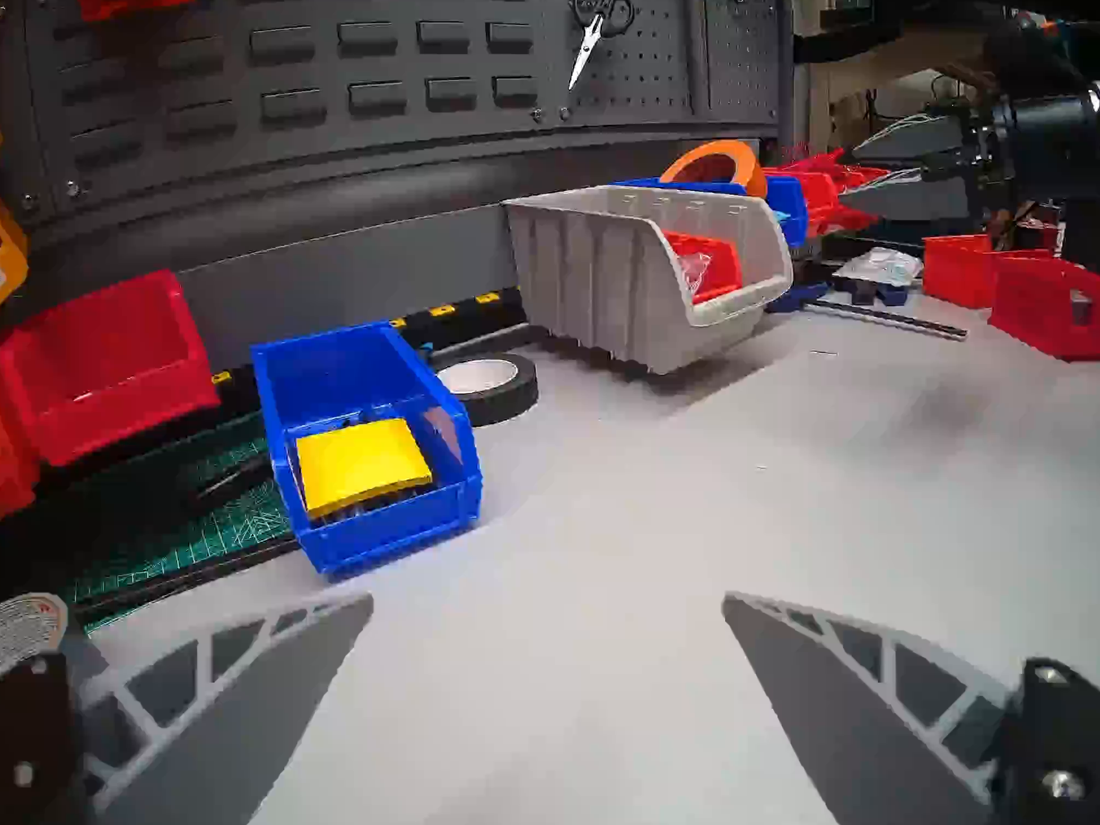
> Estimate how far from the lens the blue bin seen at (320, 382) is. [millimeters]
404 mm
> For a two-finger grasp, how wide is the blue bin seen at (320, 382) (millimeters)?
104 mm
